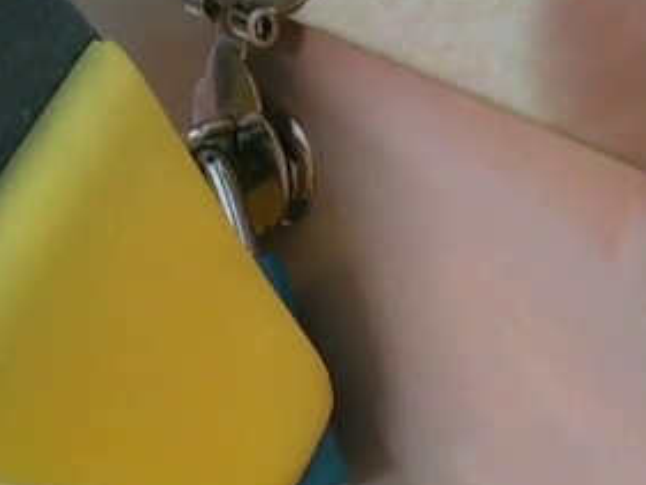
Seen from the camera, the point at (247, 58) lies at a depth of 98 millimetres.
The point at (86, 120) appears at a camera distance of 66 millimetres.
The range offset of the point at (341, 281) beyond the point at (111, 159) is 27 millimetres.
From the viewpoint of this photo, the point at (311, 426) is 85 millimetres away.
Seen from the camera, the point at (249, 336) lies at a depth of 77 millimetres.
Straight-line distance, the point at (341, 281) to the point at (249, 336): 19 millimetres.
